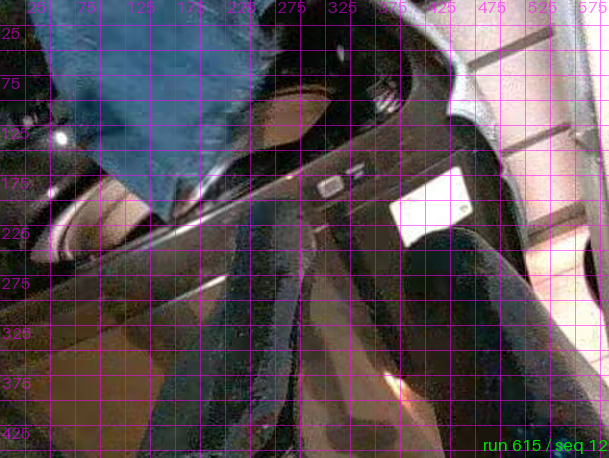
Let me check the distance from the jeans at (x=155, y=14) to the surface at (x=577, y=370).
429 mm.
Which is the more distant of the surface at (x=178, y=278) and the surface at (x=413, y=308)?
The surface at (x=178, y=278).
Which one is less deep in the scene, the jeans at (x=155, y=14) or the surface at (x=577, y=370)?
The surface at (x=577, y=370).
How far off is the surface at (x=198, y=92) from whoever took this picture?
446 mm.
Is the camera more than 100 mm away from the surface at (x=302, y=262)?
No.
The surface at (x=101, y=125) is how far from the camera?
474 mm.
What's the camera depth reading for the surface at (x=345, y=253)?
454 mm.
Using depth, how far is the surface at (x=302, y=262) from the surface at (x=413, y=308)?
27 mm.
